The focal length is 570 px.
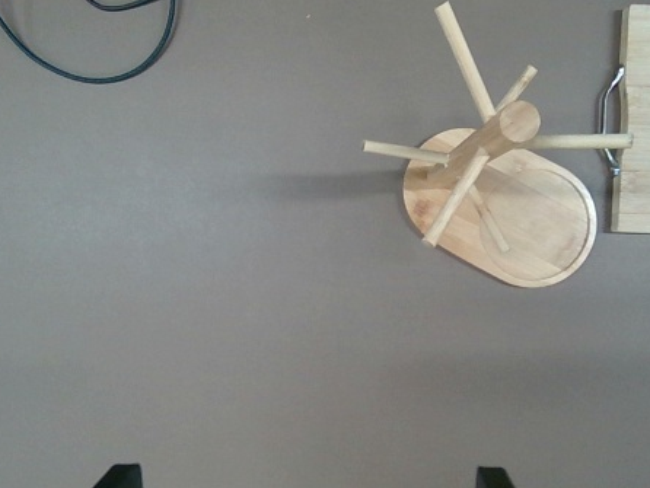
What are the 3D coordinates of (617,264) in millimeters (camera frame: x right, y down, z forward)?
(324, 23, 613)

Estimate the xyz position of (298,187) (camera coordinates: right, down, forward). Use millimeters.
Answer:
(-29, -61, 624)

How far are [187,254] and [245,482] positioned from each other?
0.27 m

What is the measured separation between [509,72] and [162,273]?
1.433ft

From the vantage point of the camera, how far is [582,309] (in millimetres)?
614

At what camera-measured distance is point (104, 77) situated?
63.0 cm

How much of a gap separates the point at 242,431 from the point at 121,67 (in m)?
0.42

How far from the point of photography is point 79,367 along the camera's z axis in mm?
632

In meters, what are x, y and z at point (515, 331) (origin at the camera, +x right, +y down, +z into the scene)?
(0.212, 0.098, 0.617)

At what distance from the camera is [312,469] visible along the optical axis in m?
0.62

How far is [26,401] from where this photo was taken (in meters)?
0.63

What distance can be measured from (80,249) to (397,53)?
40.7 cm

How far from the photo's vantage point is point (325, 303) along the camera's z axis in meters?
0.62

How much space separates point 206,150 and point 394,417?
0.36m

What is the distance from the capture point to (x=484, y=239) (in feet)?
2.00

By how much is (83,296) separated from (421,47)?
0.46 meters

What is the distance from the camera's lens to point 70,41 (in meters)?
0.63

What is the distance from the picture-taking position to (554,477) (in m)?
0.61
